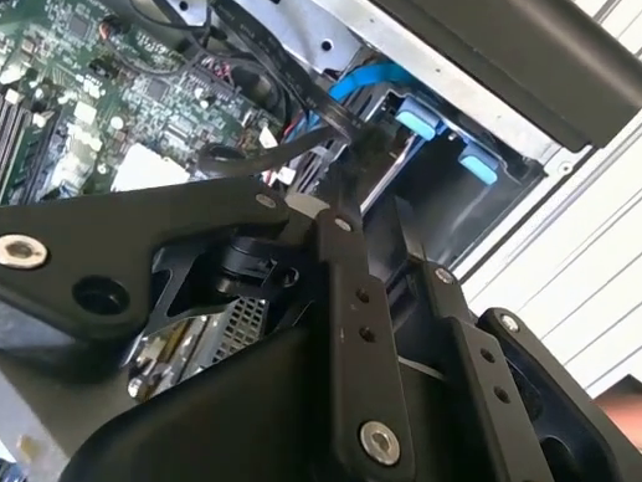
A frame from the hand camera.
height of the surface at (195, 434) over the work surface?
292 millimeters.
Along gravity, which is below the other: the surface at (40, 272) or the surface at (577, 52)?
The surface at (577, 52).
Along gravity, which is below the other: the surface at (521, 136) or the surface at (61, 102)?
The surface at (61, 102).
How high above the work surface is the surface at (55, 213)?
266 millimeters.
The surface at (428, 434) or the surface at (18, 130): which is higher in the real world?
The surface at (428, 434).
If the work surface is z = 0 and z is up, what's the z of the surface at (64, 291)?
280 millimeters.
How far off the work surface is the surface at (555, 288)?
0 millimeters.
